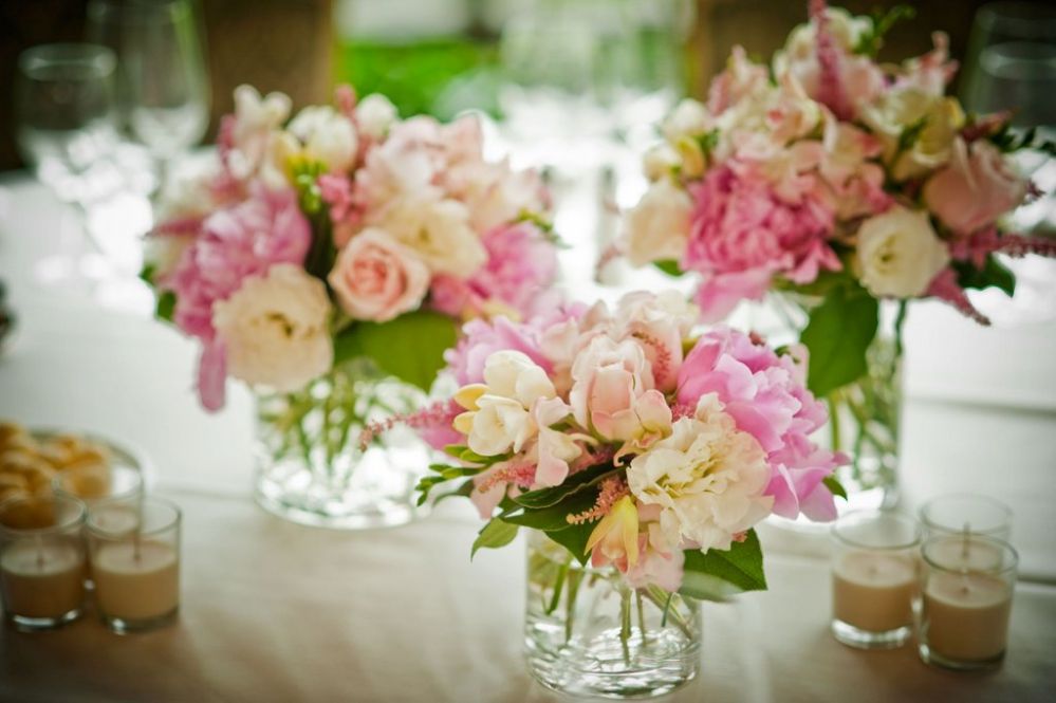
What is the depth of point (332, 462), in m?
1.607
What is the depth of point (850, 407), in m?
1.598
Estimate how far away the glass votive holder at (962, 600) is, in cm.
142.1
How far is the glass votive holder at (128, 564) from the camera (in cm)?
147.2
